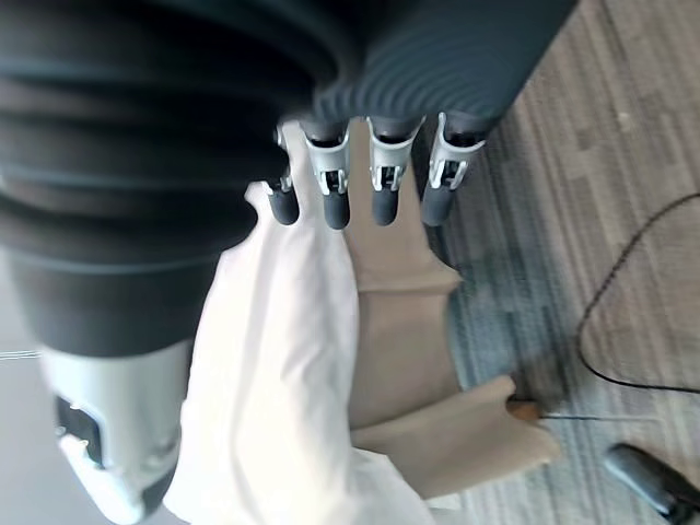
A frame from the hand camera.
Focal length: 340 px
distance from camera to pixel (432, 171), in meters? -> Around 0.14 meters
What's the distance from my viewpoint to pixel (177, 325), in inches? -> Around 3 inches
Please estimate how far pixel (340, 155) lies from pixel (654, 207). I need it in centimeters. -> Around 65 centimeters
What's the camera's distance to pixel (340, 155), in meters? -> Around 0.14 meters
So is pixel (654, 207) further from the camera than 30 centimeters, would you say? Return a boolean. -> True
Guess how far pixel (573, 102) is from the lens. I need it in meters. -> Around 0.62 meters
